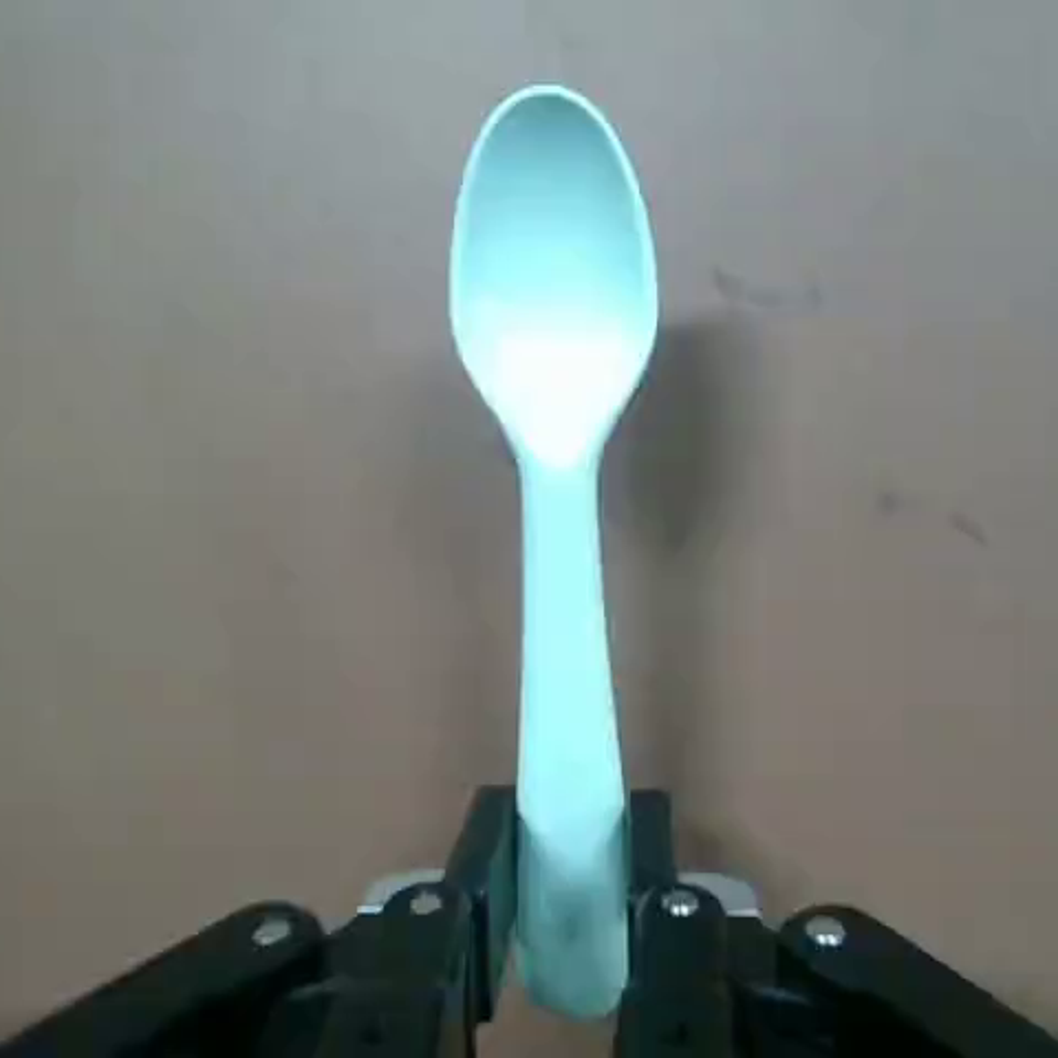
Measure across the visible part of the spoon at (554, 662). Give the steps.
Physical size ≈ 13.7 cm
Opposite edges: (554, 87), (554, 1008)
Size in pixels = 1008 − 87 = 921 px
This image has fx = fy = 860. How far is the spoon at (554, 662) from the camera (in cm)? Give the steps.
Distance from the camera = focal length × physical size ÷ size in pixels = 860 × 13.7 ÷ 921 = 12.8 cm
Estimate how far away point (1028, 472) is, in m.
0.15
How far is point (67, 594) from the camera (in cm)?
18.7
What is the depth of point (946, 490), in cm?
15.5
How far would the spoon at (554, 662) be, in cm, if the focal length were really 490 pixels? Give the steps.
Distance from the camera = focal length × physical size ÷ size in pixels = 490 × 13.7 ÷ 921 = 7.3 cm
